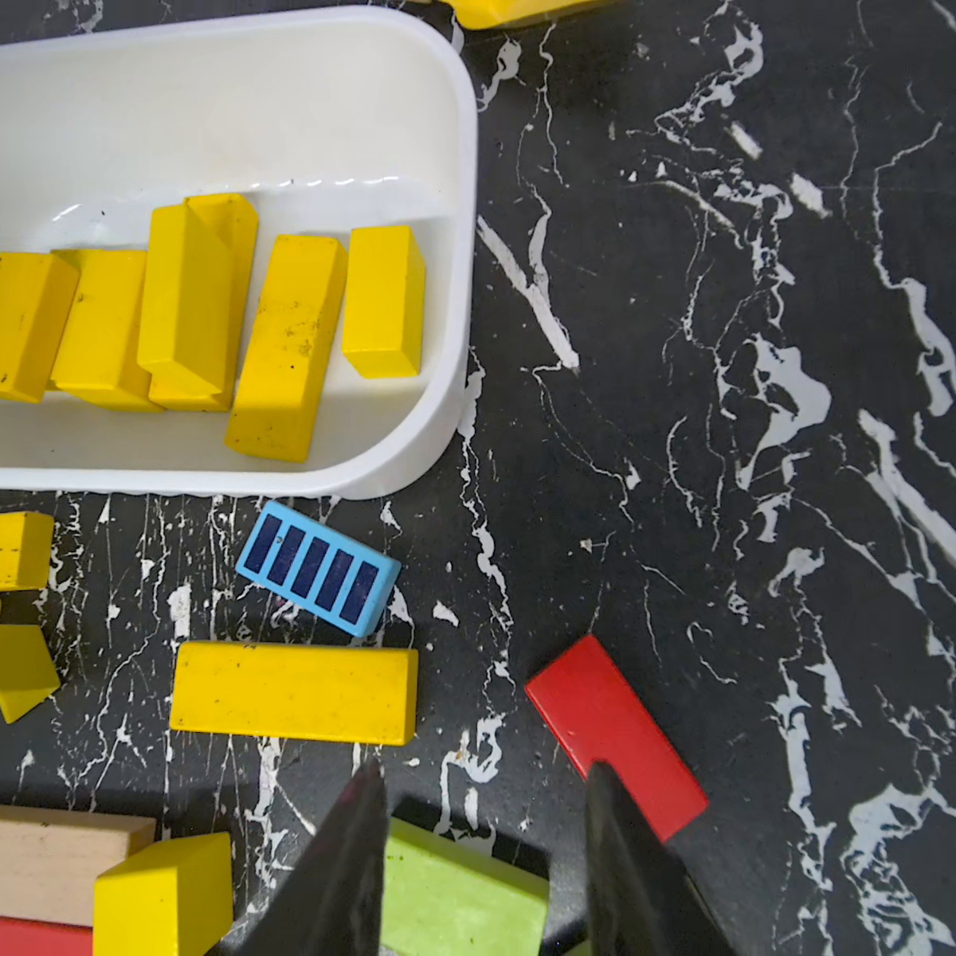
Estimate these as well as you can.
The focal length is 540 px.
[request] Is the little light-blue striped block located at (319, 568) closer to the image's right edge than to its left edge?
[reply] No.
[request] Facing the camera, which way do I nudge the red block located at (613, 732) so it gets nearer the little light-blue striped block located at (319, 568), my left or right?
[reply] Right.
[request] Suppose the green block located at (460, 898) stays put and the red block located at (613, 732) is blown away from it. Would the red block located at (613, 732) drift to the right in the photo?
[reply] Yes.
